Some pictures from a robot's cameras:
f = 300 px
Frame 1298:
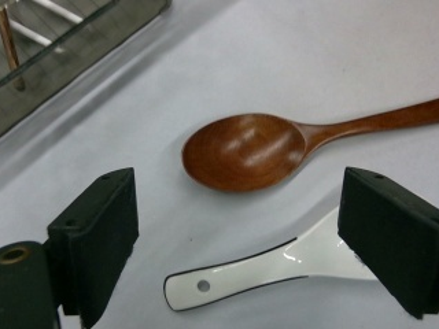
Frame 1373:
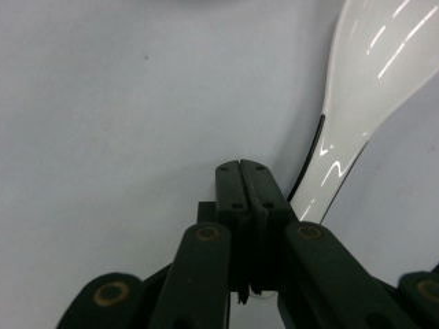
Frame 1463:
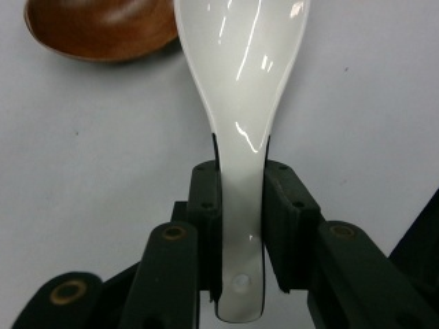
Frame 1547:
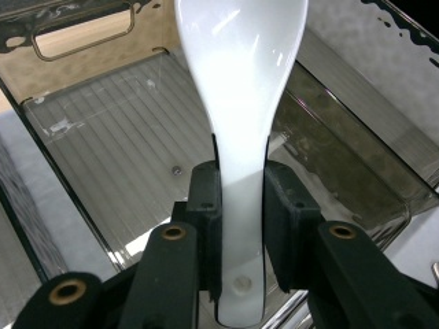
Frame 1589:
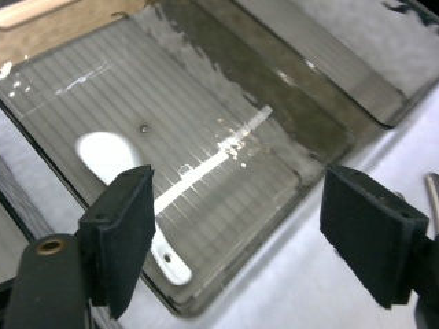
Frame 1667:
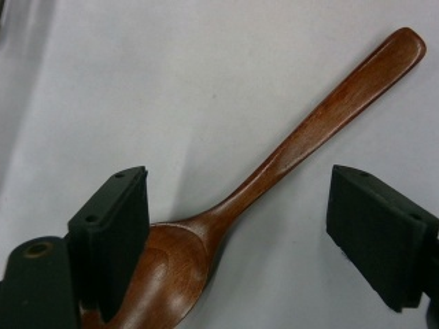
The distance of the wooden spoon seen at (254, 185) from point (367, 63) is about 6.7 cm.
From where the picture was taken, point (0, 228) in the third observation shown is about 11.9 cm away.
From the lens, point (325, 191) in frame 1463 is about 12.6 cm away.
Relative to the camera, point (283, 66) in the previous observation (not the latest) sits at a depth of 23.2 cm.
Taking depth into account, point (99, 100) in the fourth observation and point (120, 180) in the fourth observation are 8.1 cm apart.
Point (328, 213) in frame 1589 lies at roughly 9.7 cm from the camera.
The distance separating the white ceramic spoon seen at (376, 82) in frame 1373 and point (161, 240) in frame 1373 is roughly 9.9 cm.
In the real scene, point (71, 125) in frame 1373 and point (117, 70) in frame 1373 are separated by 2.5 cm, point to point.
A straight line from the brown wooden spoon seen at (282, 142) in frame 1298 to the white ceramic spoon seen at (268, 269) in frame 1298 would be 6.6 cm long.
